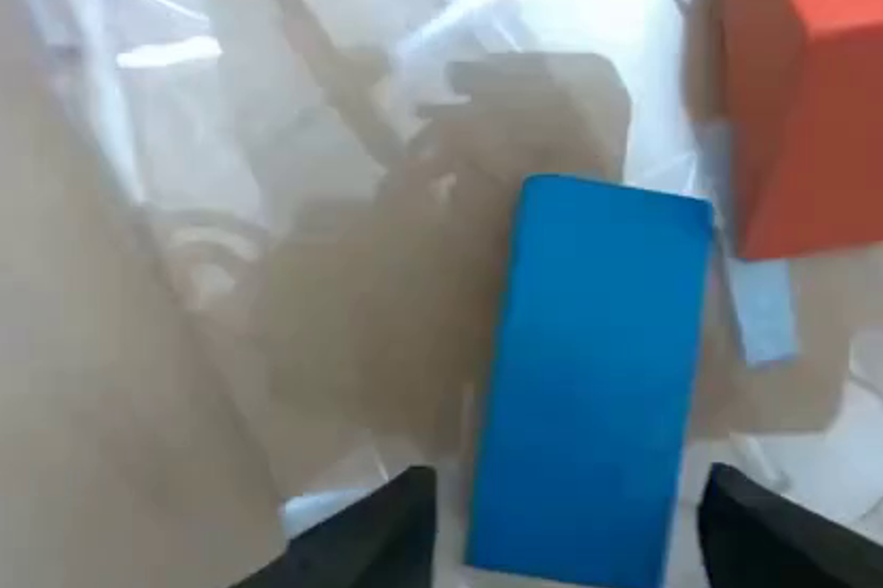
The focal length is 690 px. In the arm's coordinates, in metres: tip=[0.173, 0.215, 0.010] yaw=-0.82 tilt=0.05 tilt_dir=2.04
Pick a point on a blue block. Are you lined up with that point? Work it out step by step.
Blue block: pixel (591, 384)
Where the gripper would land: (581, 488)
Offset right in the picture ≈ 0.001 m
Offset up in the picture ≈ 0.020 m
Picture right, in the arm's axes = (cos(yaw), sin(yaw)) = (cos(-0.82), sin(-0.82)) = (0.682, -0.731)
Picture up, in the arm's axes = (-sin(yaw), cos(yaw)) = (0.731, 0.682)
Move = offset right × picture right + offset up × picture up = 0.001 × (0.682, -0.731) + 0.020 × (0.731, 0.682) = (0.015, 0.013) m
Goal = tip + move = (0.173, 0.215) + (0.015, 0.013) = (0.188, 0.228) m
Distance to move = √(0.015² + 0.013²) = 0.01985 m
Lined up (within 0.02 m)? 0.01985 < 0.02, so yes
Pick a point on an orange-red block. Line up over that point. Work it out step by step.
Orange-red block: pixel (871, 101)
Where the gripper would land: (581, 488)
Offset right in the picture ≈ 0.031 m
Offset up in the picture ≈ 0.057 m
Picture right, in the arm's axes = (cos(yaw), sin(yaw)) = (cos(-0.82), sin(-0.82)) = (0.682, -0.731)
Picture up, in the arm's axes = (-sin(yaw), cos(yaw)) = (0.731, 0.682)
Move = offset right × picture right + offset up × picture up = 0.031 × (0.682, -0.731) + 0.057 × (0.731, 0.682) = (0.063, 0.016) m
Goal = tip + move = (0.173, 0.215) + (0.063, 0.016) = (0.236, 0.231) m
Distance to move = √(0.063² + 0.016²) = 0.065 m
Already lined up (within 0.02 m)? 0.065 ≥ 0.02, so no
